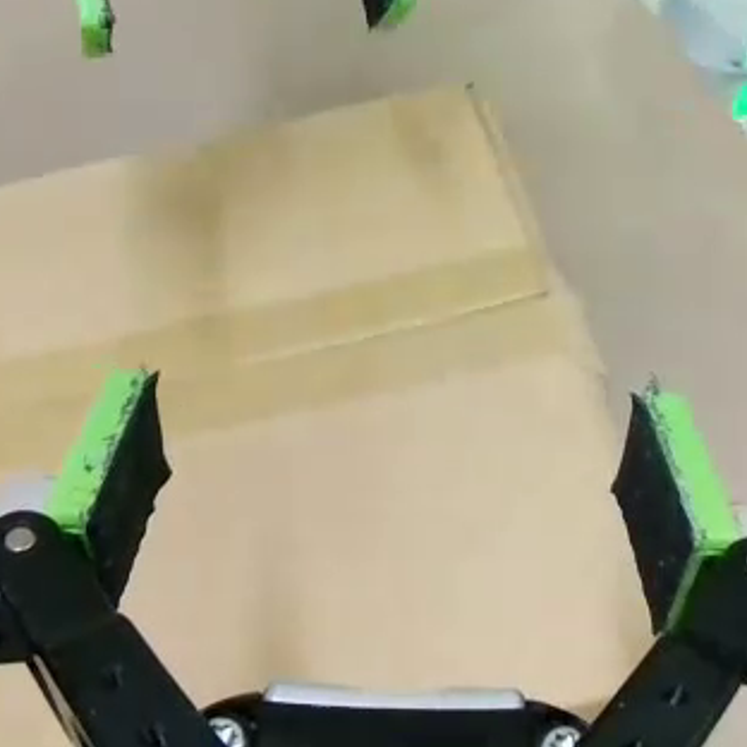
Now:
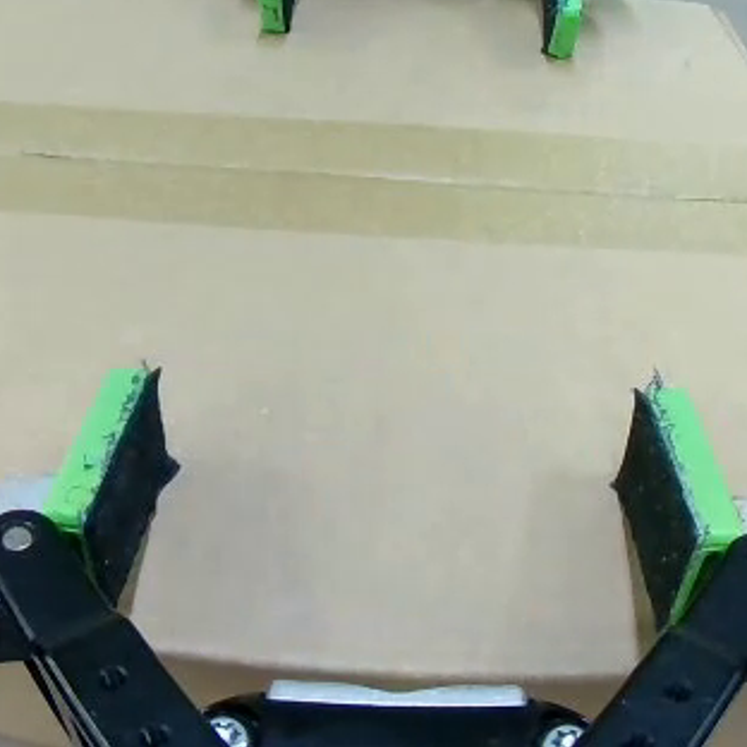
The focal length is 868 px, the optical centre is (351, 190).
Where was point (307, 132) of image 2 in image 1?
[131, 354]
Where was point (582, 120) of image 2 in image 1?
[343, 276]
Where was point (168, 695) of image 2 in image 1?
on the gripper
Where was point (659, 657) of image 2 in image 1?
on the gripper
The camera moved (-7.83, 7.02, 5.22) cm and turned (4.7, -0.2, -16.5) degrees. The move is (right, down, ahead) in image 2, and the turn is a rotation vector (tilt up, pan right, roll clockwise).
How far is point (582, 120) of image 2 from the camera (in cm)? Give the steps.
In image 1: (343, 276)
Lens distortion: small
Without the rotation = (343, 276) rotated by (-4.7, 0.2, 16.5) degrees = (311, 342)
Shift in x = 311 − 582 = -271 px
Pixels from centre = 311 − 351 = -40 px
Depth = (focal length × move right − pixels from centre × move ahead) ÷ shift = (868 × (-7.83) − (-40) × 5.22) ÷ (-271) = (-6796.44 − (-208.8)) ÷ (-271) = -6587.64 ÷ (-271) = 24.3 cm
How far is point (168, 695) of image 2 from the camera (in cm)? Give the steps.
In image 1: it moves with the camera, so can't triangulate
Depth by eye ≈ 7.1 cm
